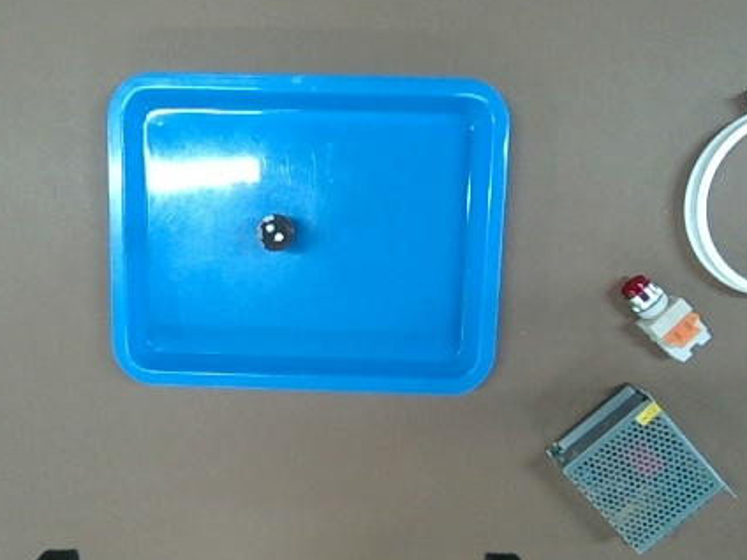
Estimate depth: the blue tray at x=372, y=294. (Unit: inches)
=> I'd estimate 24 in.
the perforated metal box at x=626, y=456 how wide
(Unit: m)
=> 0.12 m wide.
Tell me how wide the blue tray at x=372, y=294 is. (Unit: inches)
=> Around 13 in, I'd say.
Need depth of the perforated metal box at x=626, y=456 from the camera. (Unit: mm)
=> Approximately 592 mm.
